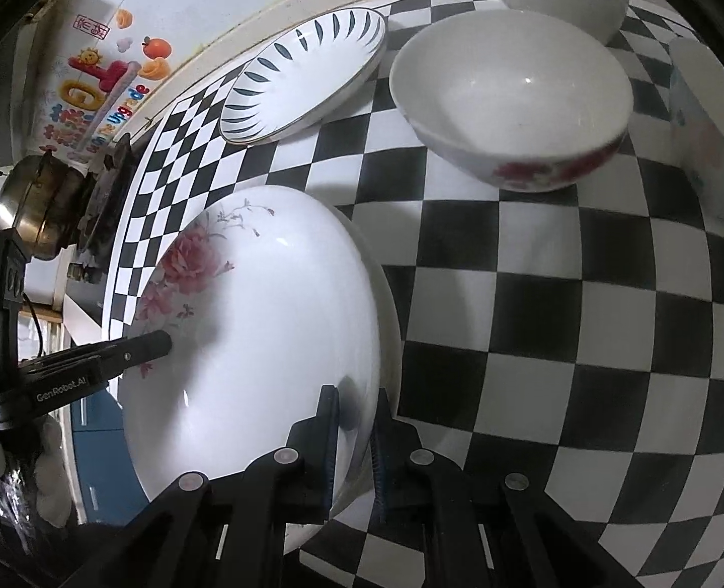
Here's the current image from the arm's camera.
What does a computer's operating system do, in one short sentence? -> It manages the computer's hardware and lets other programs run.
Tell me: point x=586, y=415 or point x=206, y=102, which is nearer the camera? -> point x=586, y=415
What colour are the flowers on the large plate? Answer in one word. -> Pink
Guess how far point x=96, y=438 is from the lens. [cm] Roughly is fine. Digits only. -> 80
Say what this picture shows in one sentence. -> It shows a robot gripper holding a floral plate above a checkered tabletop, with other dishes nearby.
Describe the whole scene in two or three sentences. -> Black robotic grippers reach over a table with a black-and-white checkered covering, and one of them holds a white plate with pink flowers at its rim. Several bowls and an oval dish with dark leaf-like marks sit towards the far side of the table. In the background on the left are a shiny metal pot, a blue surface and a white panel with colourful pictures.
